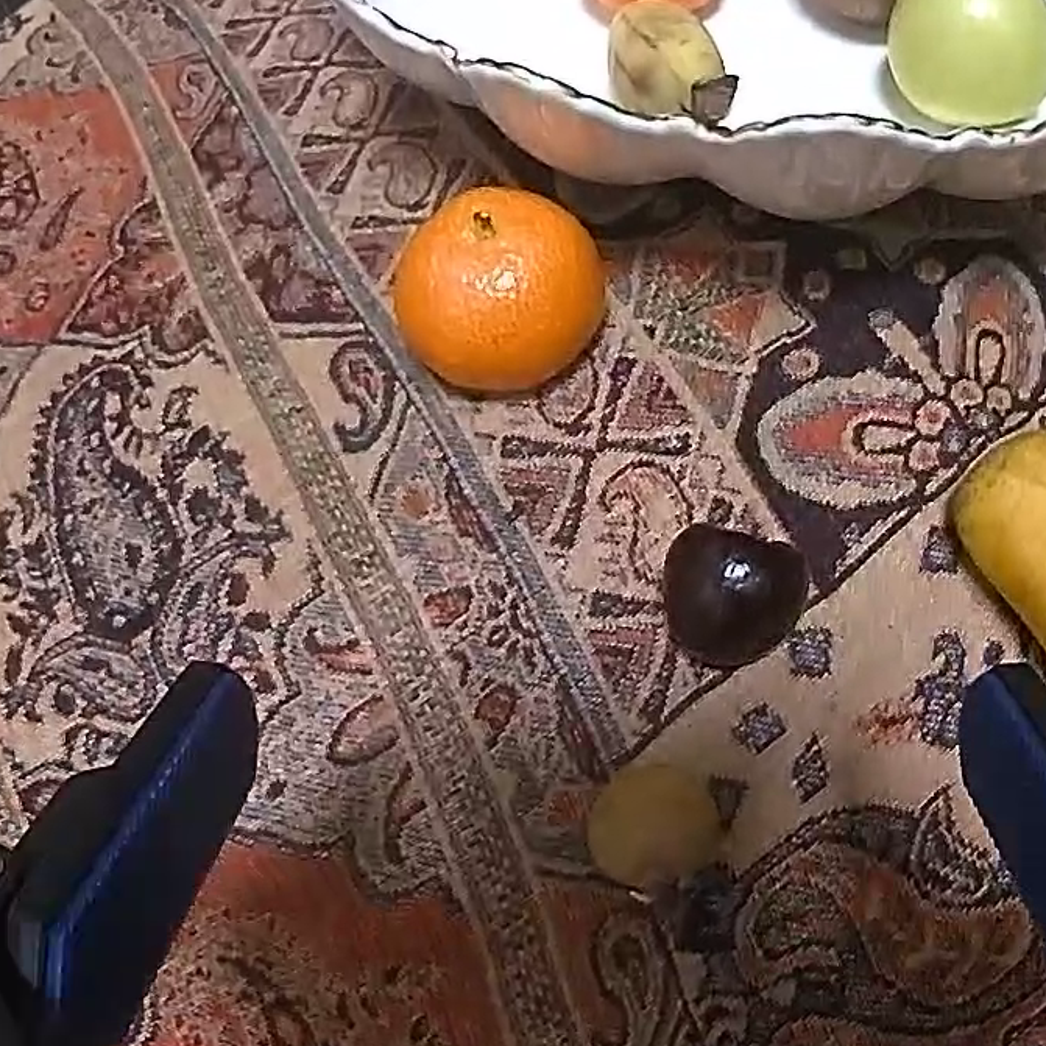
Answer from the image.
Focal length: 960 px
Which of the image's two halves, right or left, should you print if you want the dark plum out of the print? -> Left
Suppose the wrist-camera picture is spun 180 degrees. Of the small yellow fruit at (x=655, y=822) or the green apple, which ends up closer to the image's bottom? -> The green apple
If the small yellow fruit at (x=655, y=822) started tipping sideways toward the green apple, which side of the small yellow fruit at (x=655, y=822), left or right as the camera sees it, would need a brace? -> Right
Suppose I flip the picture like a mirror. Where does the green apple land relative to the dark plum: right or left? -> Left
Treating the picture as a map oriented with north at the top, which is further south: the dark plum or the green apple? -> The dark plum
